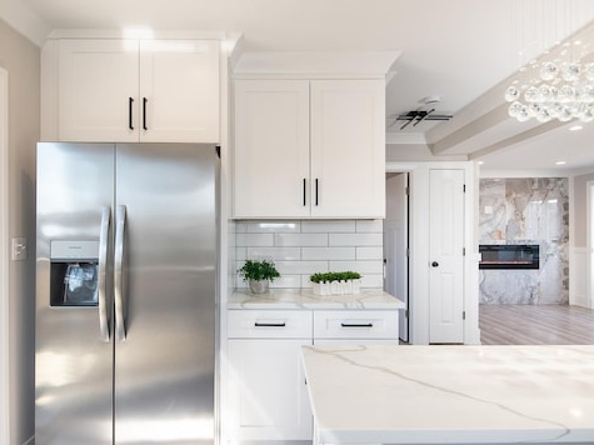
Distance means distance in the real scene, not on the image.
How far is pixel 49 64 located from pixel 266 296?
6.24ft

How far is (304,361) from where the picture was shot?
1.22 metres

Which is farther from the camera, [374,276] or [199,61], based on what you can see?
[374,276]

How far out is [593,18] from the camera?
2.14m

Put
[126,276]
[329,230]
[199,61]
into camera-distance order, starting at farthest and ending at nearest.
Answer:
[329,230], [199,61], [126,276]

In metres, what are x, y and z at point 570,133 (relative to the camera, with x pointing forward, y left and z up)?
(4.17, -2.84, 0.93)

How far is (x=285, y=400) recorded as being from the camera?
2.28 meters

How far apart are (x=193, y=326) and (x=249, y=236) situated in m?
1.06

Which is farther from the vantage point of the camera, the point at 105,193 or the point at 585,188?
the point at 585,188

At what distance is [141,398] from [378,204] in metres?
1.82

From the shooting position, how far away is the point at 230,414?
2.27 m

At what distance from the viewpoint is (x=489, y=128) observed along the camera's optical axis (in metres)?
3.78

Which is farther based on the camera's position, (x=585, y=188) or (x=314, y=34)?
(x=585, y=188)

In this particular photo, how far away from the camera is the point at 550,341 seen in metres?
4.90

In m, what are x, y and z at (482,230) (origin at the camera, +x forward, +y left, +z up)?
(7.48, -3.48, -0.16)

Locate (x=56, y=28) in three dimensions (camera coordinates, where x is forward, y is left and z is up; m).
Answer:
(2.23, 1.39, 1.12)

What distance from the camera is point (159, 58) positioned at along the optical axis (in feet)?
7.52

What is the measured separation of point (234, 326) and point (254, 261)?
0.71 meters

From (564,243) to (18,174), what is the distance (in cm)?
854

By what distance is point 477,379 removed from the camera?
3.53ft

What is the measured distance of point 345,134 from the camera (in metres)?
2.64

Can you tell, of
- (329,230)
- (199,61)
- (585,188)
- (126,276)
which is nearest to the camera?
(126,276)

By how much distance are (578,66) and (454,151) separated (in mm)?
3164
